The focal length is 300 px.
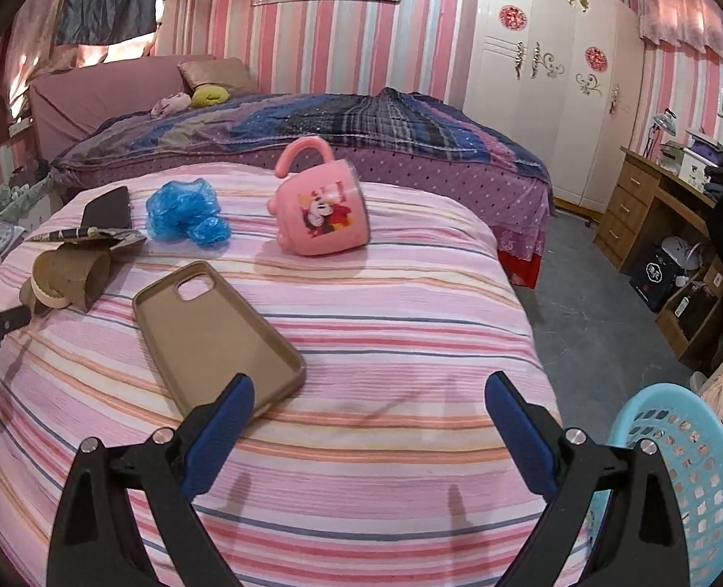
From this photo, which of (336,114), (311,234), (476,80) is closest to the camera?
(311,234)

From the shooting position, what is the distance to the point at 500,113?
167.8cm

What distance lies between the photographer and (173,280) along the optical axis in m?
0.214

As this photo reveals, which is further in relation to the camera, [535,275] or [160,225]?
[535,275]

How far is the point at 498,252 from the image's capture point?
854mm

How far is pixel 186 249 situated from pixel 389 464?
0.826ft

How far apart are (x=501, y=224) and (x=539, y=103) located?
1.667 meters

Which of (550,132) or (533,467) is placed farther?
(550,132)

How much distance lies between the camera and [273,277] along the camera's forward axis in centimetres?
22.9

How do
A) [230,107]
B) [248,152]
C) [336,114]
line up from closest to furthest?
[248,152], [336,114], [230,107]

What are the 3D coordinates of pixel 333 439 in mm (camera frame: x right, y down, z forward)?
(-14, 72, 136)

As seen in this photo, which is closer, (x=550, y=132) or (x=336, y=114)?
(x=336, y=114)

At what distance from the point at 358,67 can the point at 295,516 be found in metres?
2.860

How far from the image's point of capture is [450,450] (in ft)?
0.430

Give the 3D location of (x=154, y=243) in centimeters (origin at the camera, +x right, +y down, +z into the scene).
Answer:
(-21.7, -5.1, 25.5)

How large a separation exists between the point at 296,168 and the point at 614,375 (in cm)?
127.2

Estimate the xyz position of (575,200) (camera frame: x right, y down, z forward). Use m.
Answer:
(1.807, -0.783, 1.962)

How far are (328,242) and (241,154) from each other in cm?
68.5

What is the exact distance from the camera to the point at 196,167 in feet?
1.177

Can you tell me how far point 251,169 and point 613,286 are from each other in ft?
5.788

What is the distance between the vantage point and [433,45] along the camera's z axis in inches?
73.31

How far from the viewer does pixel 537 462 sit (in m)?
0.064

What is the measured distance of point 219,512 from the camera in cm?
9.9
